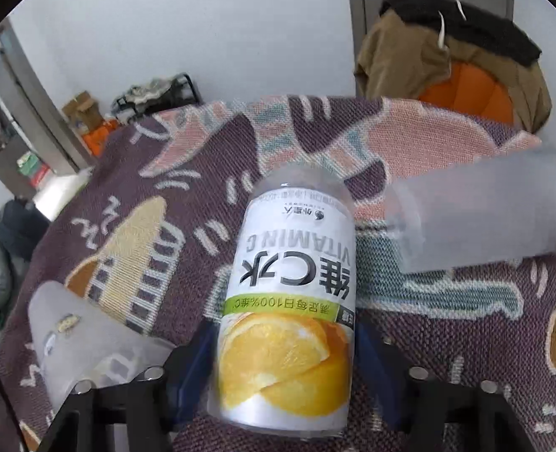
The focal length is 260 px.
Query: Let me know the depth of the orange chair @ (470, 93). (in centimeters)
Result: 54.0 centimeters
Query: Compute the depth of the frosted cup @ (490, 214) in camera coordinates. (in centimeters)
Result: 11.2 centimeters
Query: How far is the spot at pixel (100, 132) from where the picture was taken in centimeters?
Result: 179.3 centimeters
